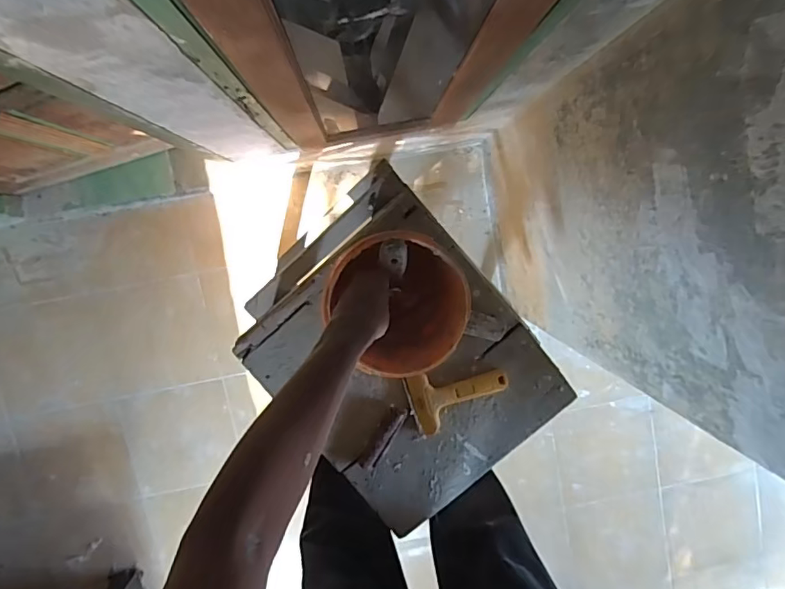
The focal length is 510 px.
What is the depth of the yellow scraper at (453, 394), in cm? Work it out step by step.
Edges: (411, 407), (507, 379)
True size: about 15.1 cm
Apparent size = sqrt((507 - 411)^2 + (407 - 379)^2) = 100 px
Distance from the camera = focal length * true size / apparent size = 510 * 15.1 / 100 = 77.0 cm
